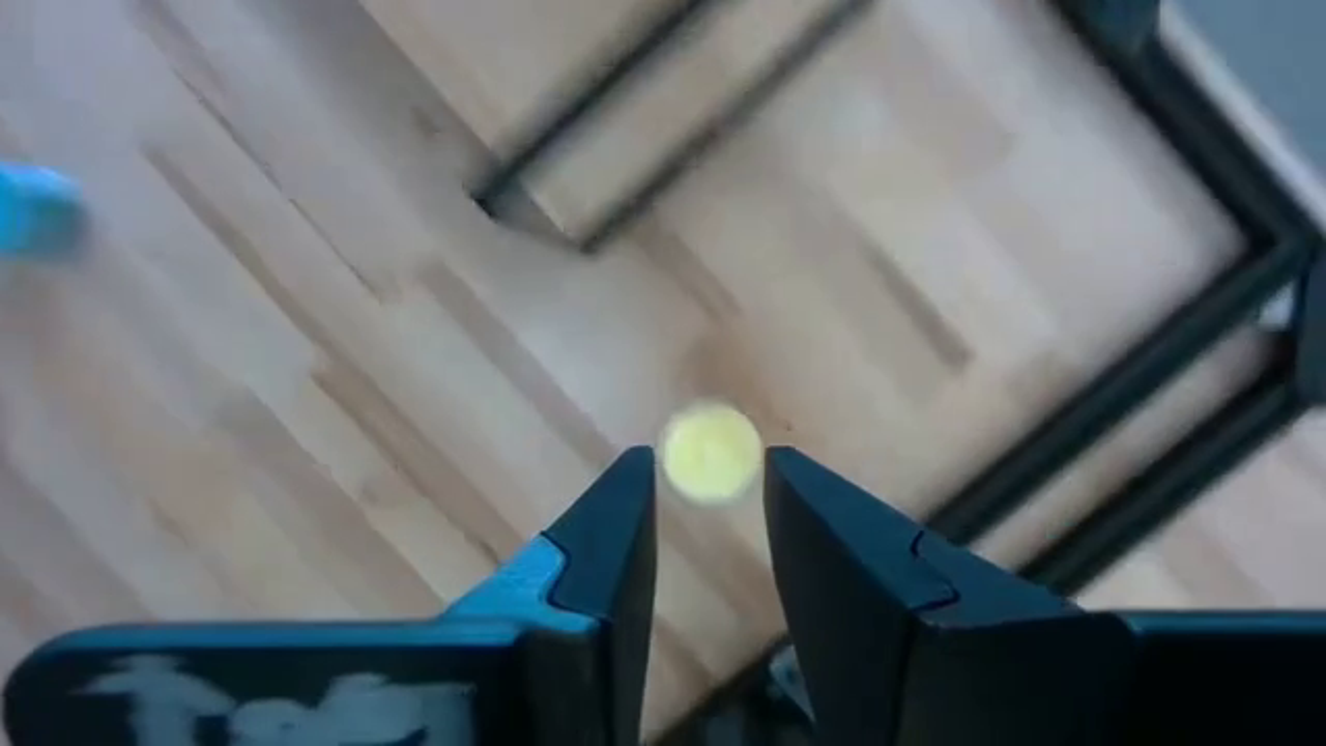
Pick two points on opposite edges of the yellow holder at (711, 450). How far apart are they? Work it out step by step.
Physical span ≈ 4.9 cm
Edges: (680, 494), (741, 412)
Apparent span = √((741 − 680)² + (494 − 412)²) = 102 px
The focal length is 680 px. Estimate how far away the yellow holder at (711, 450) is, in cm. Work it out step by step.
Distance from the camera = focal length × physical span / apparent span = 680 × 4.9 / 102 = 32.7 cm
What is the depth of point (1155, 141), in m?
0.34
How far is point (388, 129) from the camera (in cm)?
35.7
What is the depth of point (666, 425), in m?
0.36
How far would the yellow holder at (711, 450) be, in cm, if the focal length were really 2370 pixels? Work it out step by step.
Distance from the camera = focal length × physical span / apparent span = 2370 × 4.9 / 102 = 113.9 cm
